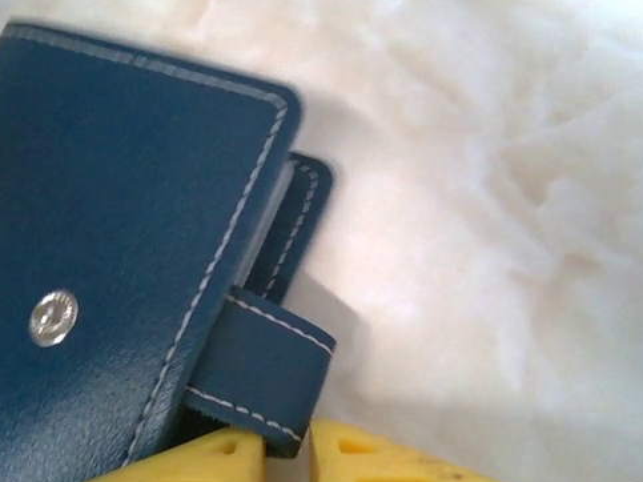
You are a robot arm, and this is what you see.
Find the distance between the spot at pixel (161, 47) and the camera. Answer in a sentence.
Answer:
The spot at pixel (161, 47) appears at a camera distance of 12cm.
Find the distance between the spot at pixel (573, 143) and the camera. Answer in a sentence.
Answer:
The spot at pixel (573, 143) appears at a camera distance of 12cm.
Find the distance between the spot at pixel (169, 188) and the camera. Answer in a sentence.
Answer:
The spot at pixel (169, 188) appears at a camera distance of 9cm.
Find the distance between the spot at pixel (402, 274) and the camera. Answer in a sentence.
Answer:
The spot at pixel (402, 274) appears at a camera distance of 11cm.
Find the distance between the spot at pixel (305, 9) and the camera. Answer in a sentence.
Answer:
The spot at pixel (305, 9) appears at a camera distance of 13cm.
